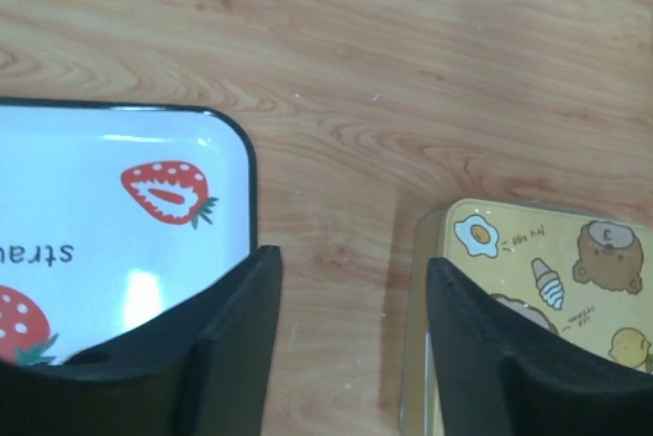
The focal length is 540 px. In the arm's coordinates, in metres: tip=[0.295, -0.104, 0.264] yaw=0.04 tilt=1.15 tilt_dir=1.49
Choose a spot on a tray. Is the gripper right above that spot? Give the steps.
Tray: at (35, 219)
Where the gripper would land: (265, 311)
Error right in the image ≈ -0.159 m
Error up in the image ≈ 0.055 m
Image right, in the arm's axes = (cos(yaw), sin(yaw)) = (cos(0.04), sin(0.04)) = (0.999, 0.040)
Image up, in the arm's axes = (-sin(yaw), cos(yaw)) = (-0.040, 0.999)
Move = error right × image right + error up × image up = -0.159 × (0.999, 0.040) + 0.055 × (-0.040, 0.999) = (-0.161, 0.049) m
Goal = tip + move = (0.295, -0.104) + (-0.161, 0.049) = (0.134, -0.055) m
Distance to move = √((-0.161)² + 0.049²) = 0.168 m
Lined up (within 0.02 m)? 0.168 ≥ 0.02, so no
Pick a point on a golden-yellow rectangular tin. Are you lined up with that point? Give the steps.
Golden-yellow rectangular tin: at (569, 267)
Where the gripper would land: (265, 311)
Error right in the image ≈ 0.210 m
Error up in the image ≈ 0.035 m
Image right, in the arm's axes = (cos(yaw), sin(yaw)) = (cos(0.04), sin(0.04)) = (0.999, 0.040)
Image up, in the arm's axes = (-sin(yaw), cos(yaw)) = (-0.040, 0.999)
Move = error right × image right + error up × image up = 0.210 × (0.999, 0.040) + 0.035 × (-0.040, 0.999) = (0.208, 0.043) m
Goal = tip + move = (0.295, -0.104) + (0.208, 0.043) = (0.503, -0.061) m
Distance to move = √(0.208² + 0.043²) = 0.212 m
Lined up (within 0.02 m)? 0.212 ≥ 0.02, so no
